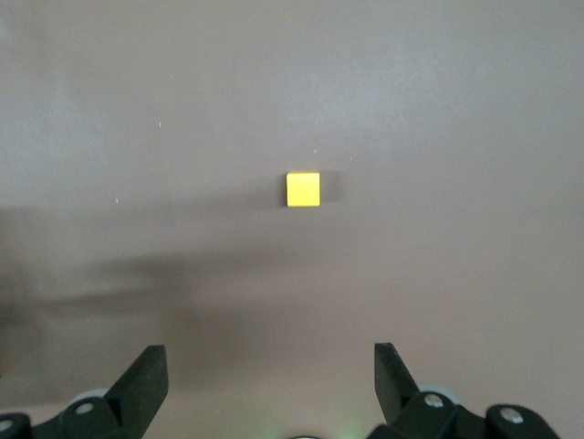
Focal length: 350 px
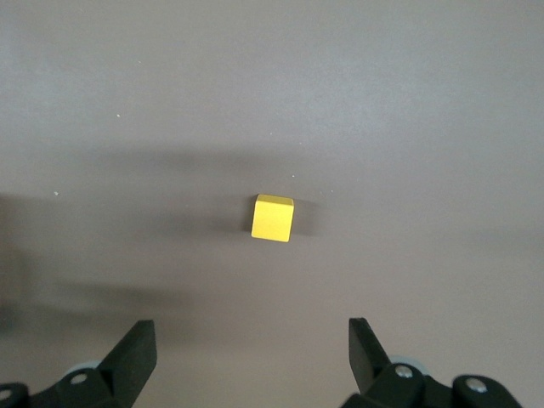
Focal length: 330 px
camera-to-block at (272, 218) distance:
42.5 cm
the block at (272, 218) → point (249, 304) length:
16.3 cm
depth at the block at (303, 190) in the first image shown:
53.7 cm
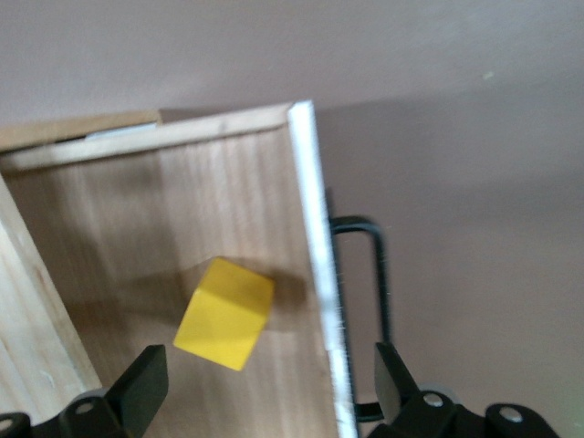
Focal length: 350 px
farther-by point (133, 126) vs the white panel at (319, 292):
13.3 cm
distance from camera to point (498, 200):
34.7 cm
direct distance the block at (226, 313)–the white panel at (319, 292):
5.4 cm
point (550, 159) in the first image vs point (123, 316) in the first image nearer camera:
Point (550, 159) in the first image
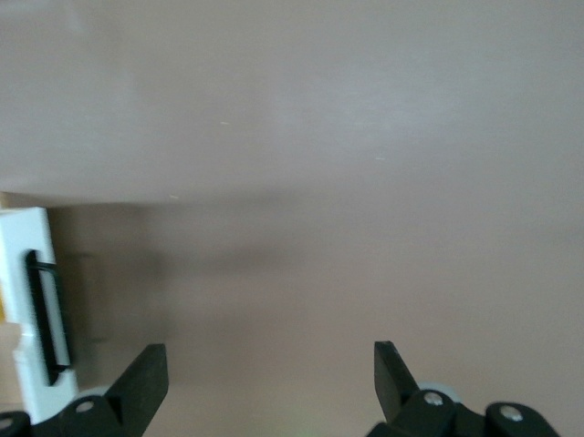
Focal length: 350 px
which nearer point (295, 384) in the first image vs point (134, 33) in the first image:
Point (134, 33) in the first image
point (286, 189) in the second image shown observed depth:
46.4 cm
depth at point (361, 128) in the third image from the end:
44.2 cm
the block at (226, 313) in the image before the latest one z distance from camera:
19.4 cm
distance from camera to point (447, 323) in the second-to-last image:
40.0 cm
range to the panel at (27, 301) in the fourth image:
46.3 cm
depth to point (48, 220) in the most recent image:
62.1 cm
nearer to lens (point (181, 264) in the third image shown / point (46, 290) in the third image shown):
Point (46, 290) in the third image shown
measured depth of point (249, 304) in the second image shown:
50.7 cm
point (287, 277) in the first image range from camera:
62.0 cm
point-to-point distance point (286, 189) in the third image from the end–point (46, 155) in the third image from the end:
34.7 cm
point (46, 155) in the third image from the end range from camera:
46.6 cm
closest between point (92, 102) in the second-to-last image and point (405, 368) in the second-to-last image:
Point (405, 368) in the second-to-last image
